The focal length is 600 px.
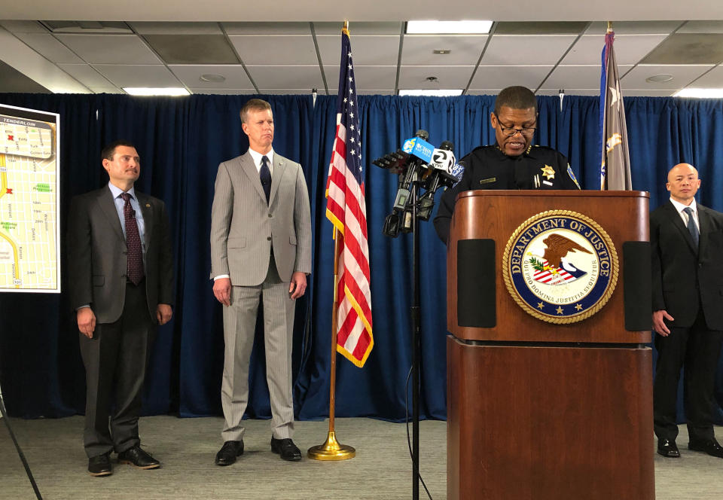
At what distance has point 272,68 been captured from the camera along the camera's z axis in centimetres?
456

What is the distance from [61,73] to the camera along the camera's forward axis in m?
4.75

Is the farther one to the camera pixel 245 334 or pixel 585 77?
pixel 585 77

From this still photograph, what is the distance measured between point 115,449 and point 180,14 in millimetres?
2521

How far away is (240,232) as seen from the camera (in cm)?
337

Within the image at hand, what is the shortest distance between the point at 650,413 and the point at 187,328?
3.95 meters

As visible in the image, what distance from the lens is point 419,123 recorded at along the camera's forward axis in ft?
16.6

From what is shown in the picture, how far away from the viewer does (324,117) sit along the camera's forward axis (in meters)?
5.05

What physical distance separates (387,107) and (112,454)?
131 inches

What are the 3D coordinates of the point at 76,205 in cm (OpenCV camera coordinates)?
(-154, -24, 324)

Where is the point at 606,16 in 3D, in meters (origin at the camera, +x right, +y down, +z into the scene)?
(1.45, -1.38, 3.54)

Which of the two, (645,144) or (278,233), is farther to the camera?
(645,144)

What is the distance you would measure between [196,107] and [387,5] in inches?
87.3

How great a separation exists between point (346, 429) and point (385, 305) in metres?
1.07

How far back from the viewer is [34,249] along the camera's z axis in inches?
96.5

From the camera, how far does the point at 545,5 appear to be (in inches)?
135

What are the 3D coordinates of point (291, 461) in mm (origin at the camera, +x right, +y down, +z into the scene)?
(-381, 1160, 3279)

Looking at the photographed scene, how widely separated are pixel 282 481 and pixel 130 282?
1.33 metres

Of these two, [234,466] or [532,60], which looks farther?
[532,60]

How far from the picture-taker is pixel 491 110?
5.08 meters

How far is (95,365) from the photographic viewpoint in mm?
3109
